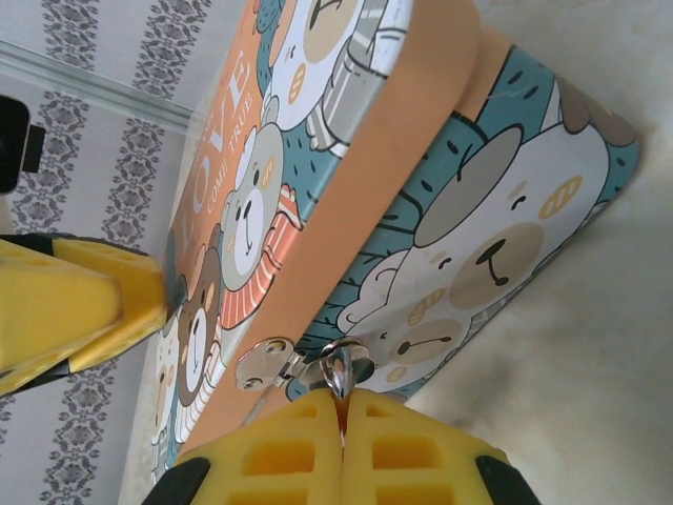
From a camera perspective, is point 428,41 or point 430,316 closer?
point 428,41

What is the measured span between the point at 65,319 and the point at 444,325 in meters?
0.117

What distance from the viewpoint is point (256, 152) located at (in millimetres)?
107

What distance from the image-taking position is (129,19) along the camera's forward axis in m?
0.605

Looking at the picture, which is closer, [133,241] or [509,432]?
[509,432]

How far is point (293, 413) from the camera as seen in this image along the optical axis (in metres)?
0.079

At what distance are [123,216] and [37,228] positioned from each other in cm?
13.4

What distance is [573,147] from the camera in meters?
0.086

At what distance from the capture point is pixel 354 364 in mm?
110

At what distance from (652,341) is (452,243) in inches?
1.89

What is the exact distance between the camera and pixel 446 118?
6.8cm

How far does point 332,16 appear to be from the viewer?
0.257 feet

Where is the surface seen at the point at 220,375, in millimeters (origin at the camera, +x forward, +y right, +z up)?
(102, -29, -29)

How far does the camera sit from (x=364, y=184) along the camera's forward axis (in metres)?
0.073

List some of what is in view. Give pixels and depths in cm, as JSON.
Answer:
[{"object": "tiny padlock", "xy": [339, 368], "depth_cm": 9.9}]

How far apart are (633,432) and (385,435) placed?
0.060 metres

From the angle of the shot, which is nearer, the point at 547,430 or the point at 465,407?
the point at 547,430

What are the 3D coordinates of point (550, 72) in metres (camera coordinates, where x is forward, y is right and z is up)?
(0.074, 0.039, 0.033)
